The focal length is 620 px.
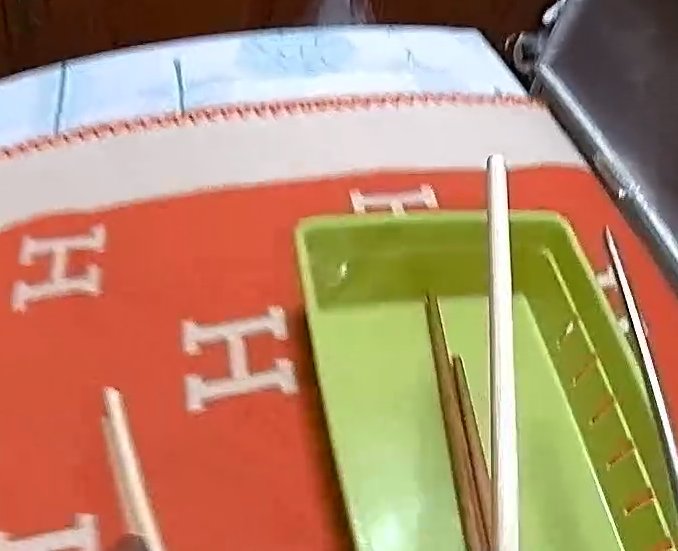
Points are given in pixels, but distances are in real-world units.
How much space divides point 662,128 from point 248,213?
0.58 meters

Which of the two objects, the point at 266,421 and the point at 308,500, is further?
the point at 266,421

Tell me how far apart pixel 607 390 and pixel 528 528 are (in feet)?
0.21

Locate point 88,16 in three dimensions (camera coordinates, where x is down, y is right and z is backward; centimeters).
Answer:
(-36.2, -35.3, -73.8)

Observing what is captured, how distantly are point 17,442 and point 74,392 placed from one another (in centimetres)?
3.3

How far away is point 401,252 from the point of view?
0.861 ft

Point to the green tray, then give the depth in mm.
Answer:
(337,304), 273 mm

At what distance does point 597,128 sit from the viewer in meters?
0.79

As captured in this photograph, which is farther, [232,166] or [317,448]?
[232,166]

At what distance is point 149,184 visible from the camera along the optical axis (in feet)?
1.07

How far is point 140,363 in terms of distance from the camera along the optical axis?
25.4 cm

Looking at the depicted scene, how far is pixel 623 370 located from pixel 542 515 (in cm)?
6.6

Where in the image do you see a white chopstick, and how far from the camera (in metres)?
(499, 366), 0.142 metres

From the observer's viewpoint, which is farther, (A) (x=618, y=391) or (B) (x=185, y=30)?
(B) (x=185, y=30)

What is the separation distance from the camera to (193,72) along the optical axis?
0.41 m

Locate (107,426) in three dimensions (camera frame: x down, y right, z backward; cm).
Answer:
(5.4, -9.5, -23.1)

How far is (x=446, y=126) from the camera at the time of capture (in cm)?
38.3

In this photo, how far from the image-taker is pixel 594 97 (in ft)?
2.61

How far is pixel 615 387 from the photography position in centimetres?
22.0
